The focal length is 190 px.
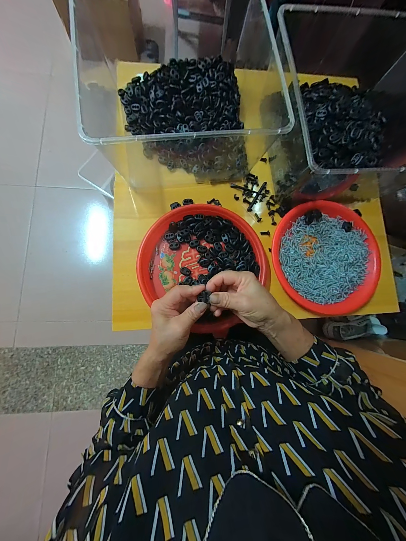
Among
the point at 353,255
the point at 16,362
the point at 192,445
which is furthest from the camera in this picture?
the point at 16,362

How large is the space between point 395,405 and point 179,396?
0.707 m

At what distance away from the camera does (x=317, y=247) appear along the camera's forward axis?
406 millimetres

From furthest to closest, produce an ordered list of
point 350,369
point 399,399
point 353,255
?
1. point 399,399
2. point 353,255
3. point 350,369

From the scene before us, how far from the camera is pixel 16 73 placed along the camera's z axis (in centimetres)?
97.9

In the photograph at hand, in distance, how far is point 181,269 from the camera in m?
0.370

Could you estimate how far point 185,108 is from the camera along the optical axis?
1.325 feet

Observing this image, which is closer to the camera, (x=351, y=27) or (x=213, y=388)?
(x=213, y=388)

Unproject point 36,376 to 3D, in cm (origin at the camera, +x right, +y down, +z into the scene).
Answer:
(-68.4, 43.6, 78.6)

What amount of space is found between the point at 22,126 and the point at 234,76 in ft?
4.059

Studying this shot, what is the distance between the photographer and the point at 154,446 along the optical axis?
0.198m

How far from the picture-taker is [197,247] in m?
0.379

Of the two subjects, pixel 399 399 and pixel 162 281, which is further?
pixel 399 399

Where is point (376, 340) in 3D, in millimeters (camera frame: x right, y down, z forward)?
(829, 335, 911)

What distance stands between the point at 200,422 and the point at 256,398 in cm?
7.1

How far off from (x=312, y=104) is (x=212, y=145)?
8.66 inches

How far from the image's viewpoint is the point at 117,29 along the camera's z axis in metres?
0.907

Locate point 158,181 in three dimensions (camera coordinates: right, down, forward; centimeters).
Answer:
(-9.3, -18.7, 40.0)

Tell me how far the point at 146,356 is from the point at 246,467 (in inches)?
6.71

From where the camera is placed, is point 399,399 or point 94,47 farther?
point 94,47

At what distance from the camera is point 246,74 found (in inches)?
15.50

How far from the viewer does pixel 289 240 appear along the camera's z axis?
40.0 cm

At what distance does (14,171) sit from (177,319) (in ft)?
4.530
